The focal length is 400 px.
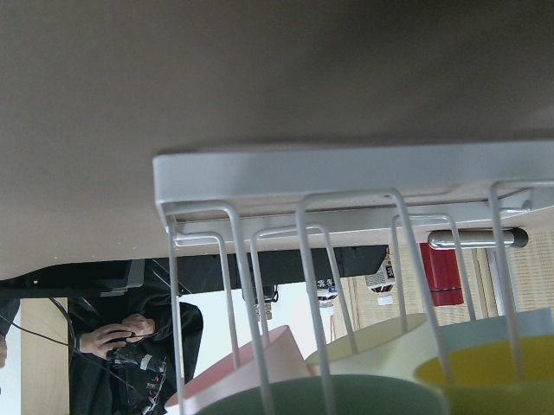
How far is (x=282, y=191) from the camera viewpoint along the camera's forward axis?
123 mm

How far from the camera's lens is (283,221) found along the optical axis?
0.25 metres

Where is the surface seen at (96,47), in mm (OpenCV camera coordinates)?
(-30, -27, 67)

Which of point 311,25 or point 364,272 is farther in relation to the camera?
point 364,272

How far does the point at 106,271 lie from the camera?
1.582ft

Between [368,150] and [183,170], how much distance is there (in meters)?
0.06

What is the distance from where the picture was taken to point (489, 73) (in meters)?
0.09

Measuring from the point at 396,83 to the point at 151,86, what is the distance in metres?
0.05

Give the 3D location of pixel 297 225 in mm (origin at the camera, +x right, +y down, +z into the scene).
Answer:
(7, 6, 151)

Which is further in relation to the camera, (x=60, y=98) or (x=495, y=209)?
(x=495, y=209)

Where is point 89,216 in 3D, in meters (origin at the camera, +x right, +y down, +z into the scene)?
(-0.093, 0.003, 0.200)

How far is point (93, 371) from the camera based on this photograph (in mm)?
1266

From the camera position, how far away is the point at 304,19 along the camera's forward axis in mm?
65

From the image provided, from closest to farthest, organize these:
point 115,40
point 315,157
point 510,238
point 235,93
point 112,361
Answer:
point 115,40, point 235,93, point 315,157, point 510,238, point 112,361

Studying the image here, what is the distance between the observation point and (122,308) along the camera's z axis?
52.69 inches

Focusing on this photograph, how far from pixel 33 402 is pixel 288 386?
99.5 cm

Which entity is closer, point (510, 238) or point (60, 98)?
point (60, 98)

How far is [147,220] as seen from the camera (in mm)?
228

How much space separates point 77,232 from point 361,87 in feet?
0.68

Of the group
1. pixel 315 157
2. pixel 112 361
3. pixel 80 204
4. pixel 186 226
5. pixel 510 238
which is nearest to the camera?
pixel 315 157

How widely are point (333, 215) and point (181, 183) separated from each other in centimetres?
14.9

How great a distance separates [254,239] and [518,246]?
515 mm

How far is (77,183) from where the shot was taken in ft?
0.47
